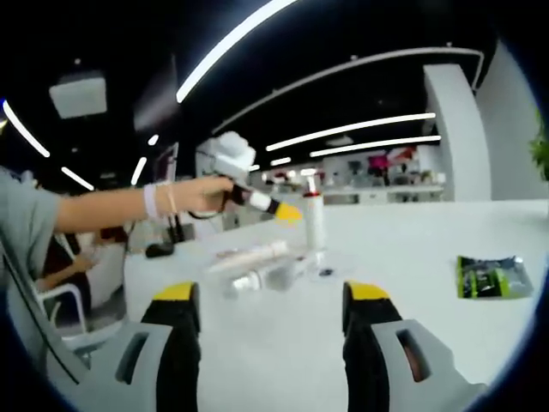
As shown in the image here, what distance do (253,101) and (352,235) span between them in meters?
3.243

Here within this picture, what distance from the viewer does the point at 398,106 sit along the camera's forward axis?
3030 millimetres

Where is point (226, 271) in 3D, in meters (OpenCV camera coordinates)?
(-0.089, 0.129, 0.329)

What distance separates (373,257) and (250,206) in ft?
0.829

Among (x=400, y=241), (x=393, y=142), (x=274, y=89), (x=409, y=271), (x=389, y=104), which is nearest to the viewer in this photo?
(x=409, y=271)

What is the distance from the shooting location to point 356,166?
4.183 meters

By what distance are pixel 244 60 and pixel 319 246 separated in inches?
109.43

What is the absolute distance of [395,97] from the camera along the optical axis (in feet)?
8.855

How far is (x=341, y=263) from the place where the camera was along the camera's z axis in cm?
30.5

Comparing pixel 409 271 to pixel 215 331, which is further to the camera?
pixel 409 271

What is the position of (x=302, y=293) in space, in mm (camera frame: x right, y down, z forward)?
(42, 125, 232)

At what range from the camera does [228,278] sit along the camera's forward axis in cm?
30.1

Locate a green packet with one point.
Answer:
[493,276]

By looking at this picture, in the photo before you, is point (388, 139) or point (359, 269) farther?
point (388, 139)

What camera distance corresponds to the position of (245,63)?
2.101 m

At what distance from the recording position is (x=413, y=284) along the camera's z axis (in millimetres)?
180

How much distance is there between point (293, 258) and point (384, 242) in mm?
240

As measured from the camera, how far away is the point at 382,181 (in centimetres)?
338.2
